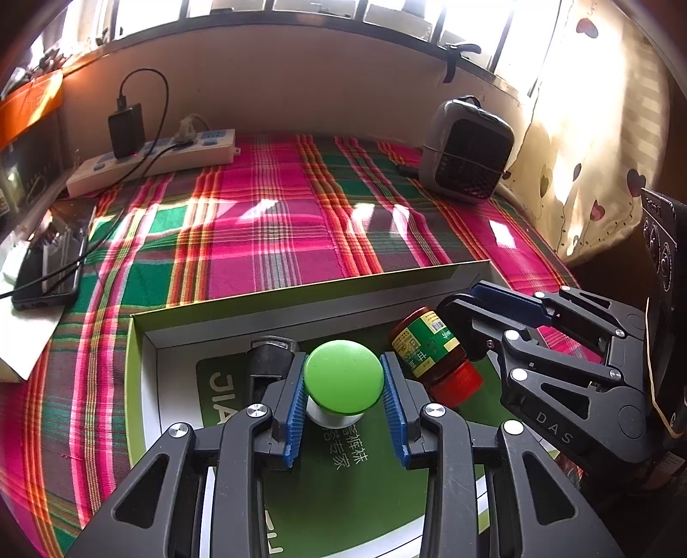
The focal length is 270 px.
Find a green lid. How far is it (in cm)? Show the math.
Position in the image: (344, 376)
Edges: (303, 377), (384, 377)
Size in pixels = 384 - 303 = 81 px
True size ≈ 3.3 cm
Distance from the camera = focal length * true size / size in pixels = 270 * 3.3 / 81 = 11.0 cm
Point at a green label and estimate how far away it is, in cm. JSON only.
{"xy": [430, 348], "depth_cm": 13.2}
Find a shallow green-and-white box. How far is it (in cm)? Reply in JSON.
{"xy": [301, 296], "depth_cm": 13.9}
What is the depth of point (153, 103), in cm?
25.9
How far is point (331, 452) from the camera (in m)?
0.115
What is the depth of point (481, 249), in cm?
26.4
